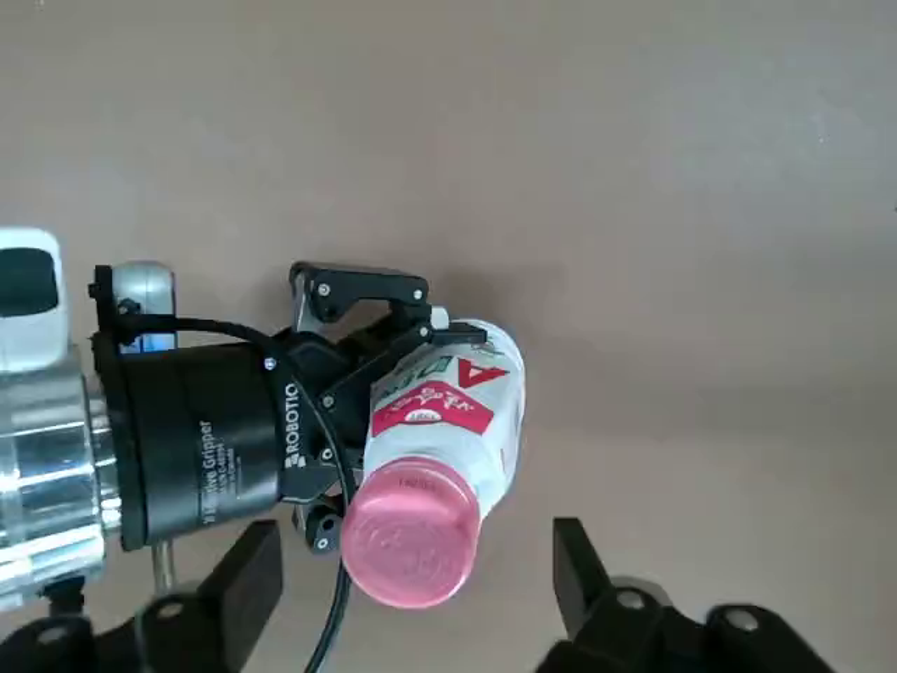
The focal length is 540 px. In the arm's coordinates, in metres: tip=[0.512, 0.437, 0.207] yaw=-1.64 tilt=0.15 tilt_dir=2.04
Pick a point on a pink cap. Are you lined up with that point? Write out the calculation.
Pink cap: pixel (412, 519)
Where the gripper would land: (423, 519)
Gap right in the picture ≈ -0.003 m
Gap up in the picture ≈ 0.000 m
Picture right, in the arm's axes = (cos(yaw), sin(yaw)) = (cos(-1.64), sin(-1.64)) = (-0.069, -0.998)
Picture up, in the arm's axes = (-sin(yaw), cos(yaw)) = (0.998, -0.069)
Move = gap right × picture right + gap up × picture up = -0.003 × (-0.069, -0.998) + 0.000 × (0.998, -0.069) = (0.000, 0.003) m
Goal = tip + move = (0.512, 0.437) + (0.000, 0.003) = (0.512, 0.440) m
Distance to move = √(0.000² + 0.003²) = 0.003 m
Lined up (within 0.02 m)? 0.003 < 0.02, so yes
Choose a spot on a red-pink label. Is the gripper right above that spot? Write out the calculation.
Red-pink label: pixel (435, 403)
Where the gripper would land: (423, 519)
Gap right in the picture ≈ -0.004 m
Gap up in the picture ≈ 0.020 m
Picture right, in the arm's axes = (cos(yaw), sin(yaw)) = (cos(-1.64), sin(-1.64)) = (-0.069, -0.998)
Picture up, in the arm's axes = (-sin(yaw), cos(yaw)) = (0.998, -0.069)
Move = gap right × picture right + gap up × picture up = -0.004 × (-0.069, -0.998) + 0.020 × (0.998, -0.069) = (0.020, 0.003) m
Goal = tip + move = (0.512, 0.437) + (0.020, 0.003) = (0.532, 0.440) m
Distance to move = √(0.020² + 0.003²) = 0.02022 m
Lined up (within 0.02 m)? 0.02022 ≥ 0.02, so no
